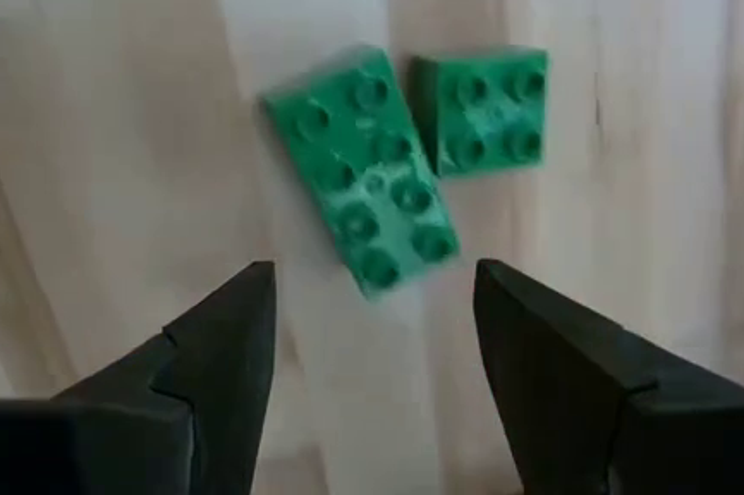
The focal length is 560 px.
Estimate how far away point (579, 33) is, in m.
0.166
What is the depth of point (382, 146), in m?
0.147
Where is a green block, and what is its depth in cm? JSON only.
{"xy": [339, 114], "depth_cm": 14.3}
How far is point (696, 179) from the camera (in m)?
0.192
